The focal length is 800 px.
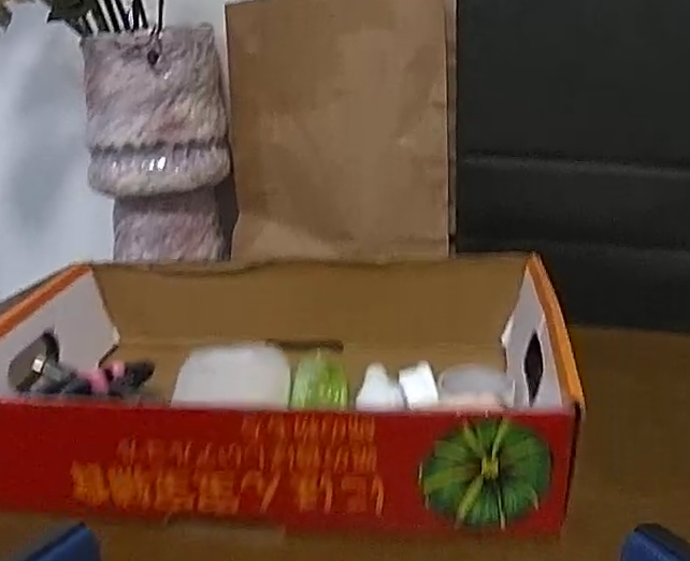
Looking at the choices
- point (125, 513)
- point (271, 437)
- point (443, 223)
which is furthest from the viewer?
point (443, 223)

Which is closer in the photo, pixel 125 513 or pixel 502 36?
pixel 125 513

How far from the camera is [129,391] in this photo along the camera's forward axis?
482mm

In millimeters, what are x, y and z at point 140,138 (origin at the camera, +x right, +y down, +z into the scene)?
(-180, -127, 685)

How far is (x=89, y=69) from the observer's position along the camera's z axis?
68.7 cm

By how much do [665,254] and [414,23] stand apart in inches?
11.13

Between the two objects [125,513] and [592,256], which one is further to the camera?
[592,256]

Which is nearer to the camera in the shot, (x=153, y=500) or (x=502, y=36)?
(x=153, y=500)

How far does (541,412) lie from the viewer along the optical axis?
1.099ft

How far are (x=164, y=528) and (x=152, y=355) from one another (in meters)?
0.229

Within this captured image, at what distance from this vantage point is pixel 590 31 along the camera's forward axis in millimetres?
561

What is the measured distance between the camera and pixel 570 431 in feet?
1.106

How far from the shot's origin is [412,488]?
35.5cm

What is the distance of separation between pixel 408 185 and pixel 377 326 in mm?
155

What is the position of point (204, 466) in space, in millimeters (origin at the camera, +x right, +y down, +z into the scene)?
(-66, 87, 365)

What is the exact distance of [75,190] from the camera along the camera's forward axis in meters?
0.881

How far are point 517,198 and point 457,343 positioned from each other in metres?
0.127

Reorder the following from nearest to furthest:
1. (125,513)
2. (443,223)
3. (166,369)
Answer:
(125,513) → (166,369) → (443,223)

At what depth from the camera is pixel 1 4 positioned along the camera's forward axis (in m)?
0.648

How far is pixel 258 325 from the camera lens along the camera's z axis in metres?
0.594

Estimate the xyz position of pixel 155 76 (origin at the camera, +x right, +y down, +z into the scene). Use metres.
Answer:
(-0.165, -0.179, 0.671)

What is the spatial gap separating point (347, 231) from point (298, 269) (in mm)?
139

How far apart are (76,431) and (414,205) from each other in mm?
392
